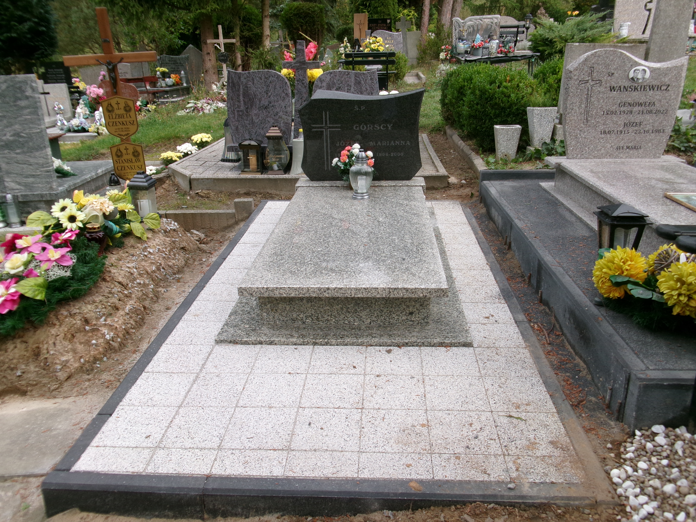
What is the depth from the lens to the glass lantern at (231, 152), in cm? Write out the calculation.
Edges: (227, 117), (222, 162)
Actual size parallel to the image plane ≈ 38.1 cm
Size in pixels = √((227 - 222)² + (162 - 117)²) = 45 px
Focal length ≈ 560 px
Depth = focal length × actual size / size in pixels = 560 × 38.1 / 45 = 474.1 cm
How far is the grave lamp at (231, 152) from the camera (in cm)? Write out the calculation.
Edges: (227, 118), (223, 161)
Actual size parallel to the image plane ≈ 37.7 cm
Size in pixels = √((227 - 223)² + (161 - 118)²) = 43 px
Depth = focal length × actual size / size in pixels = 560 × 37.7 / 43 = 491.0 cm
